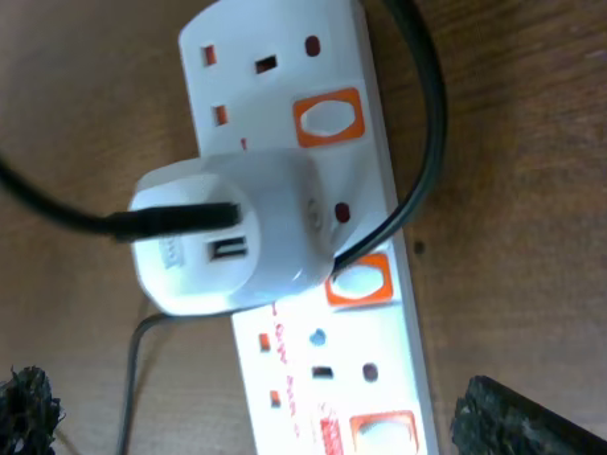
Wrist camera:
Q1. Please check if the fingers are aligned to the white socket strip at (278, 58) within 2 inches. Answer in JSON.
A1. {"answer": false}

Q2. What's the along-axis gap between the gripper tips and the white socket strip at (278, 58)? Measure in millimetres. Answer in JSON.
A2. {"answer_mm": 87}

